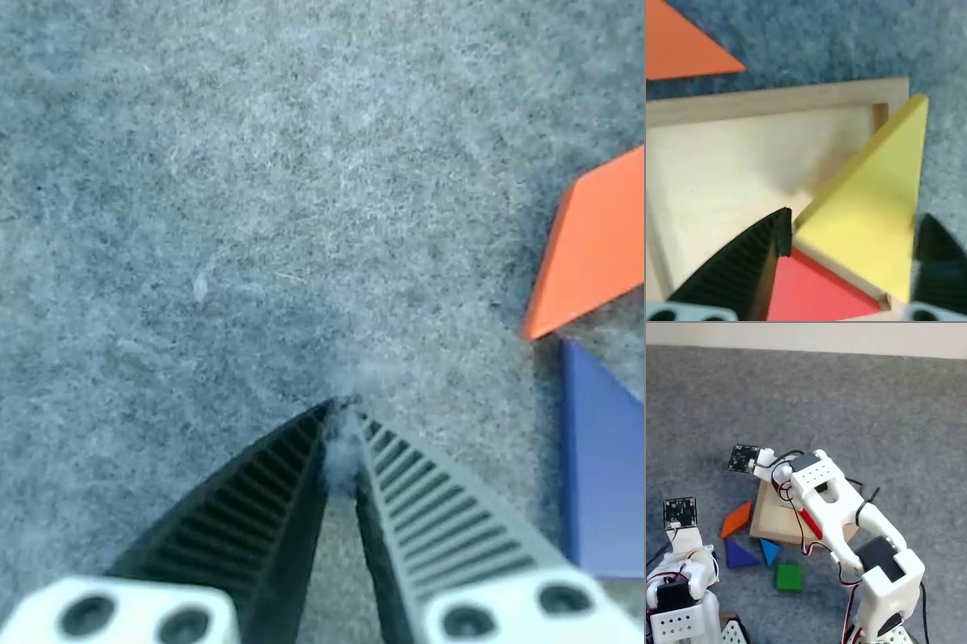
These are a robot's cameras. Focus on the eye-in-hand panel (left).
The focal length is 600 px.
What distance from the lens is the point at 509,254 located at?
0.426 feet

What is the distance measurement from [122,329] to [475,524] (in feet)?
0.294

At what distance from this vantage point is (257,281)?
13.7cm

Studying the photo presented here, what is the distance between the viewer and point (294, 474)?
10.6 centimetres

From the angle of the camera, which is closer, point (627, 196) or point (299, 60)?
point (627, 196)

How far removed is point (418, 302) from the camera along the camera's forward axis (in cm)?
13.2

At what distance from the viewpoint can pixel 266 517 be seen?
3.82 inches

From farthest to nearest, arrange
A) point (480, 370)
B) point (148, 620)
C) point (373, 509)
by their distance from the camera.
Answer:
point (480, 370) > point (373, 509) > point (148, 620)

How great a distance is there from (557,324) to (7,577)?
0.131 m

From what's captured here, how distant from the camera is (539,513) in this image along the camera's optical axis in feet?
0.410

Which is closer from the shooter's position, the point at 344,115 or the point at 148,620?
the point at 148,620

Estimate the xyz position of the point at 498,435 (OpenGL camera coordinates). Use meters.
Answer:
(0.038, -0.024, -0.127)

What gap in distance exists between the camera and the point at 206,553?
8.9 centimetres

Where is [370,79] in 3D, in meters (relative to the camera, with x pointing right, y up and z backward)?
(0.011, 0.055, -0.137)

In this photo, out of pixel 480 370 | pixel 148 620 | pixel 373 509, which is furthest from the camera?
pixel 480 370

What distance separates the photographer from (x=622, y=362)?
12.5 cm

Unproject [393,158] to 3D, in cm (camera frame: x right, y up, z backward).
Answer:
(1.6, 3.6, -13.5)

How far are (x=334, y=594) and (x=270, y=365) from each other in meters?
0.051

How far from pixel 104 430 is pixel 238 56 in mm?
90

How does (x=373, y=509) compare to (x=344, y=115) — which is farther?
(x=344, y=115)

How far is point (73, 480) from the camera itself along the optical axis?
5.47 inches

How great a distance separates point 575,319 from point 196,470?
0.088m

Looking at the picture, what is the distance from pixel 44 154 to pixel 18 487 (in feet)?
0.249
